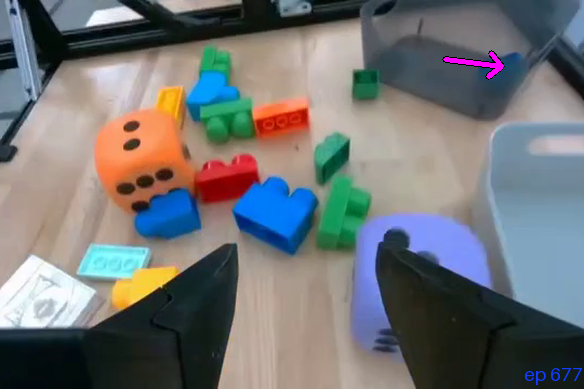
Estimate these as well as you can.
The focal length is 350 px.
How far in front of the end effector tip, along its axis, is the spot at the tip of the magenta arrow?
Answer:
27.4 cm.
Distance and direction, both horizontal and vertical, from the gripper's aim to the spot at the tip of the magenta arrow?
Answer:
21.8 cm right, 5.5 cm up.
